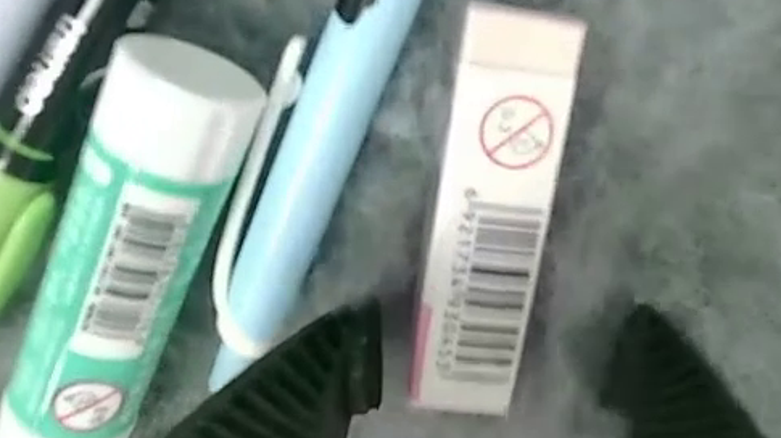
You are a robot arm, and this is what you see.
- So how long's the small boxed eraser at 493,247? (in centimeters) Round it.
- 6 cm
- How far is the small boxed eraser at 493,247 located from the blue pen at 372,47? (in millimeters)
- 34 mm
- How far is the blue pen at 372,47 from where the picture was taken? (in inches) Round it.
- 4 in
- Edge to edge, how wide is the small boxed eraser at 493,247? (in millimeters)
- 17 mm
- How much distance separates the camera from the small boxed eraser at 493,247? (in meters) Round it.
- 0.11 m
